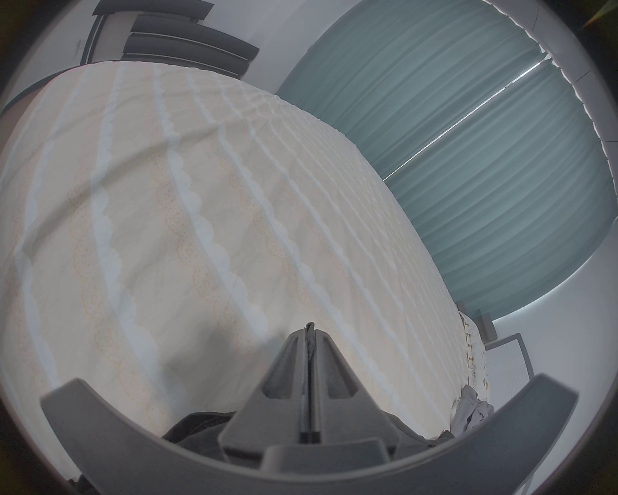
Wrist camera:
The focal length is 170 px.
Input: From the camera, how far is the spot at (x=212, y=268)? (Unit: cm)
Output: 11.9 centimetres.
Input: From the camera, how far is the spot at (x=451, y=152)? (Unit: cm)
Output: 91.2 centimetres.
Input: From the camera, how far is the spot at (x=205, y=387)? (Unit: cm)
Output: 7.5 centimetres.
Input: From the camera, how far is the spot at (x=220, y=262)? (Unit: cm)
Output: 12.6 centimetres.
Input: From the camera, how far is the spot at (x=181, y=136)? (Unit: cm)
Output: 14.4 centimetres.
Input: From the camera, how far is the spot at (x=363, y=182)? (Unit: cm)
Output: 57.6 centimetres.
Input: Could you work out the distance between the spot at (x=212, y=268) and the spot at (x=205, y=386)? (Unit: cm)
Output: 8.4 centimetres.
